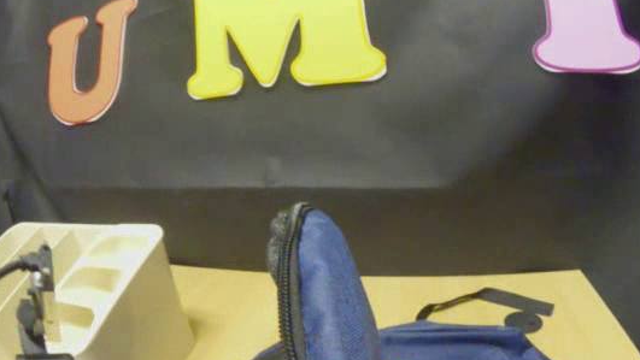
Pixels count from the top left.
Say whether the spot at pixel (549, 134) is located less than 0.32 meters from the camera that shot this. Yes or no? No
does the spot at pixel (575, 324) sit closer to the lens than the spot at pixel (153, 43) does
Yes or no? Yes
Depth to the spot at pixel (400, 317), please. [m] About 0.501 meters
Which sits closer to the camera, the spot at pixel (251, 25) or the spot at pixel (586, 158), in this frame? The spot at pixel (586, 158)
